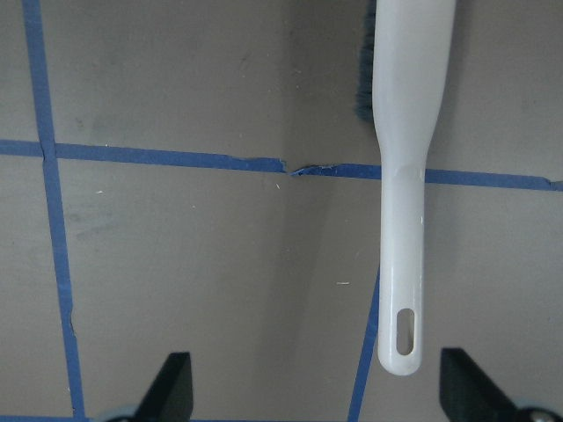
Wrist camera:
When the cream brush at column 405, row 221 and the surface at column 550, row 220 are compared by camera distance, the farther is the surface at column 550, row 220.
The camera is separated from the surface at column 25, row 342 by thirteen inches.
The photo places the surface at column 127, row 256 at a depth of twelve inches.
